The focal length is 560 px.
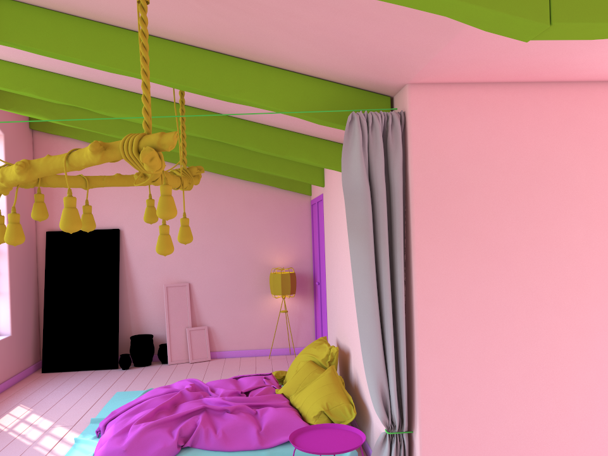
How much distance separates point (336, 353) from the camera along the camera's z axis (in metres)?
5.87

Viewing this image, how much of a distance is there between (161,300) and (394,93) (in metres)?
6.59

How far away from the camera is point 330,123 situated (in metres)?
3.76

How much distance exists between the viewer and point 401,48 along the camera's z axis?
9.56 ft

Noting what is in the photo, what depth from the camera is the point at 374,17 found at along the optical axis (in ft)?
8.60

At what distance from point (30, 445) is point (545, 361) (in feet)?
16.1

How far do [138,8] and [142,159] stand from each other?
747 millimetres

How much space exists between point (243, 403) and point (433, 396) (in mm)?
2430

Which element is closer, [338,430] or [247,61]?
[247,61]

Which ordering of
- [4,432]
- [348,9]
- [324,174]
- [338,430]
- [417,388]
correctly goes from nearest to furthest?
[348,9] → [417,388] → [338,430] → [4,432] → [324,174]

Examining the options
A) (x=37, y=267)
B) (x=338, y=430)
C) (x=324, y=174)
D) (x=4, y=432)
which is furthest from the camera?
(x=37, y=267)

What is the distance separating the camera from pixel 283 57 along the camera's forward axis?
3.48 m

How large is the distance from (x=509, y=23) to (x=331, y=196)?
5198 millimetres

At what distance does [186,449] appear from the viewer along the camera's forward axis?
4796mm

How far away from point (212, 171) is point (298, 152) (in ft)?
12.3

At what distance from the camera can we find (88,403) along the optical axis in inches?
273

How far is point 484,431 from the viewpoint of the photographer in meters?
3.46

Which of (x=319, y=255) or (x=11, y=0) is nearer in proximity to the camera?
(x=11, y=0)

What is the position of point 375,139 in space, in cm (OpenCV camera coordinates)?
(44, -55, 349)

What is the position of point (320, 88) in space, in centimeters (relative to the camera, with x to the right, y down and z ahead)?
(11, -93, 373)

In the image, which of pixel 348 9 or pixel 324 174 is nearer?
pixel 348 9

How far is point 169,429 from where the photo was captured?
4.85 m

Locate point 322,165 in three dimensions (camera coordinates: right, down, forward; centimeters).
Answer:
(19, -64, 575)
